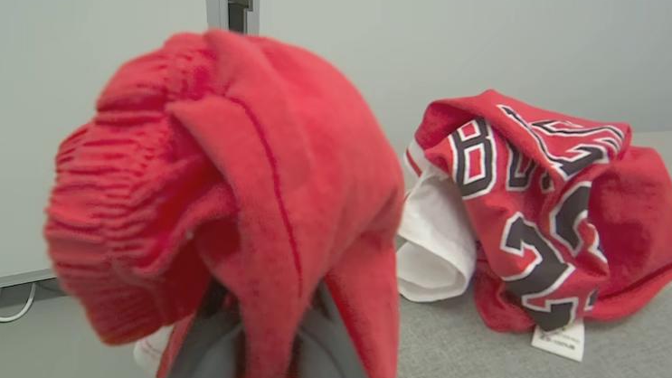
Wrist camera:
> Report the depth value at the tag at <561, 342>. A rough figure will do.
24 centimetres
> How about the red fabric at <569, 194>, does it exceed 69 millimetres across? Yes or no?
yes
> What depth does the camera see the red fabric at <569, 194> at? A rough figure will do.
22 centimetres
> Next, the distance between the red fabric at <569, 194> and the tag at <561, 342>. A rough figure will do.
8 centimetres
